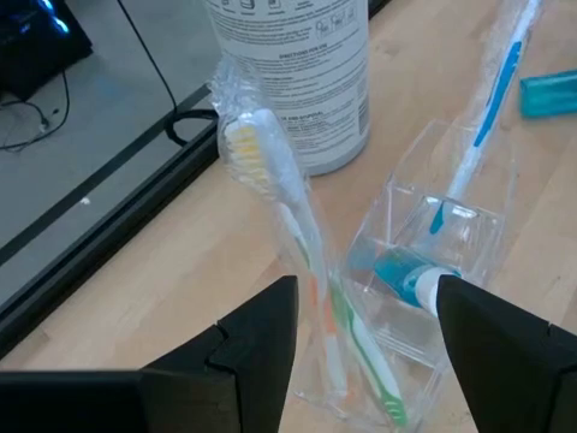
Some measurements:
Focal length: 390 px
Input: What's the sideways correction so the jaws line up with the teal toothpaste tube located at <405, 277>?
A) left by 37 millimeters B) right by 37 millimeters
Output: B
Input: How far past the fingertips, in the pointing direction, is the teal toothpaste tube located at <405, 277>?
A) 258 millimeters B) 124 millimeters C) 537 millimeters D) 59 millimeters
Output: B
